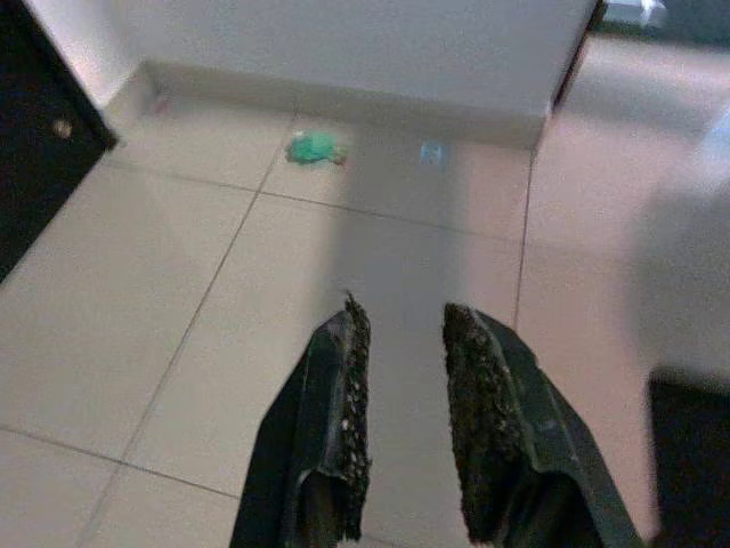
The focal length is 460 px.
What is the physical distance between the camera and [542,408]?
7.4 centimetres

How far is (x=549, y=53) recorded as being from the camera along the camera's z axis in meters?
0.877

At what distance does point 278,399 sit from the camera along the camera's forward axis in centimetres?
8.1

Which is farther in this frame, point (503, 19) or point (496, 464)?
point (503, 19)

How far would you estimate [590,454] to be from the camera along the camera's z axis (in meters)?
0.068

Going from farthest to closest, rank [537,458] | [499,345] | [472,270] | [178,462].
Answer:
1. [472,270]
2. [178,462]
3. [499,345]
4. [537,458]

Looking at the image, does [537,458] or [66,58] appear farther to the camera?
[66,58]

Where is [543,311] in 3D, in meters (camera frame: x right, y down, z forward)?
(0.320, 0.078, 0.836)

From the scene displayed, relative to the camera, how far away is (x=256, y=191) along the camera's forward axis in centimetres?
100.2

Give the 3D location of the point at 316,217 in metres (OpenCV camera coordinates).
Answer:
(-0.104, -0.105, 0.959)

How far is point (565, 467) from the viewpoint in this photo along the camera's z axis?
0.065 meters

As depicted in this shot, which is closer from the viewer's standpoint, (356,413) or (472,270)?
(356,413)

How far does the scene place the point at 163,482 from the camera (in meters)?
0.707

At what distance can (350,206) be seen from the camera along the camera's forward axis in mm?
973

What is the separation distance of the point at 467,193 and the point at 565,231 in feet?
0.692

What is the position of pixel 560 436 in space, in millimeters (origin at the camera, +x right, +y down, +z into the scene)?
(29, 25, 70)

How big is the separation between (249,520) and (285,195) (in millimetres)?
962

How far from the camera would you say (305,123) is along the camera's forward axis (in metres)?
1.120

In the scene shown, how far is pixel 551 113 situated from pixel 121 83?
97.9 centimetres

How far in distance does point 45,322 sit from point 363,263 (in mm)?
599

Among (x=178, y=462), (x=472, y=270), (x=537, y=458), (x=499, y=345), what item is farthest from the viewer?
(x=472, y=270)

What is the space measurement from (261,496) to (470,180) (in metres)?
0.995

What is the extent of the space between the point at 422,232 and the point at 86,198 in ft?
2.401
